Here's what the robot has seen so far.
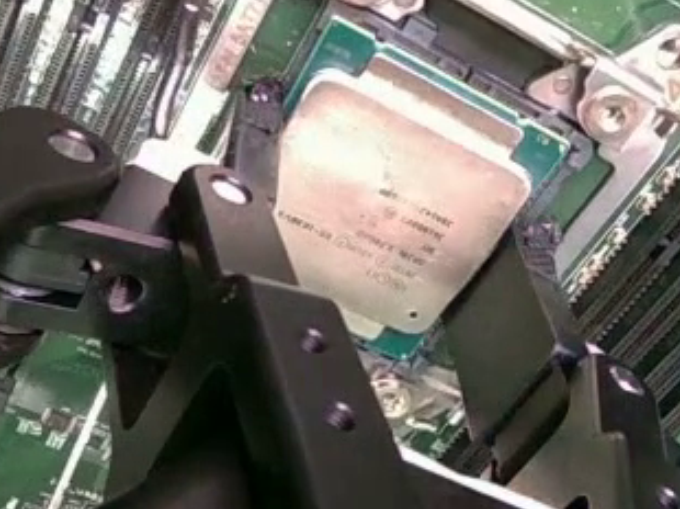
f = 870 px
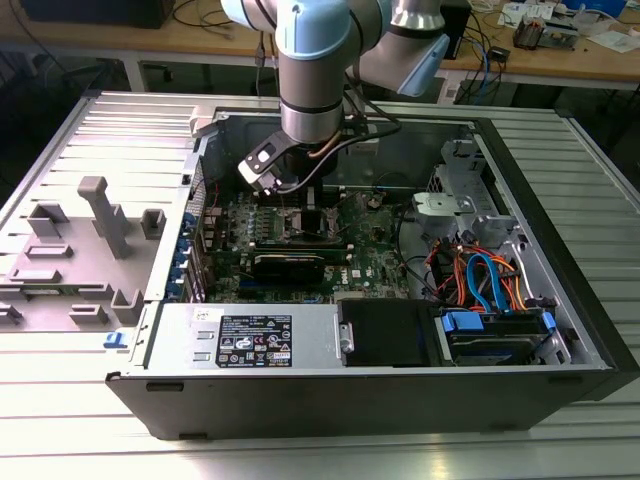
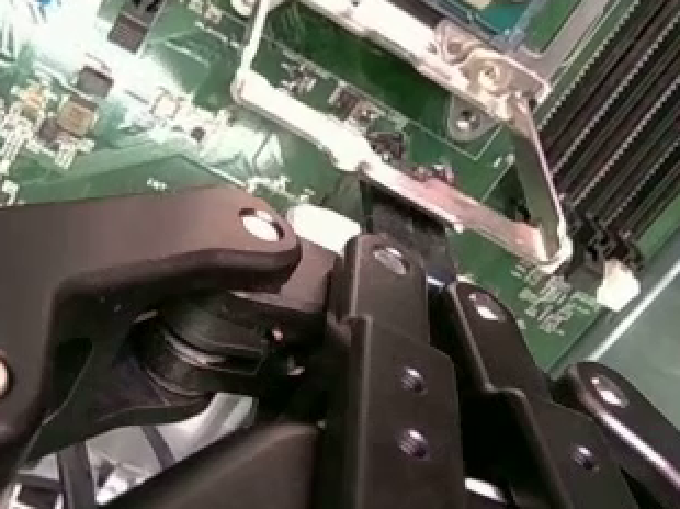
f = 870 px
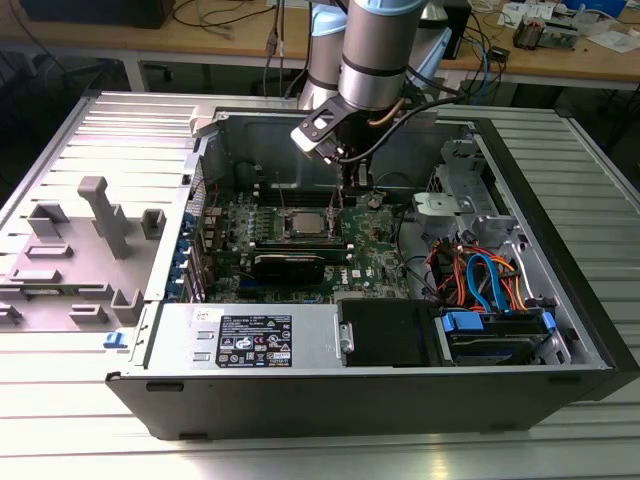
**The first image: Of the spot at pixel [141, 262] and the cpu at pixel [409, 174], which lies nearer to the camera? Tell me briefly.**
Looks like the spot at pixel [141, 262].

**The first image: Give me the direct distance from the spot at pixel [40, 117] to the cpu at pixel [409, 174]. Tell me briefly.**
Roughly 2.3 inches in a straight line.

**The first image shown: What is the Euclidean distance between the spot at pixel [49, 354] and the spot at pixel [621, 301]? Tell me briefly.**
~4.5 inches

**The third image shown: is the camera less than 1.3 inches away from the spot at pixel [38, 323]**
No.

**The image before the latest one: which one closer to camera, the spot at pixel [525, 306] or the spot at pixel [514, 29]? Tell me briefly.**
the spot at pixel [514, 29]

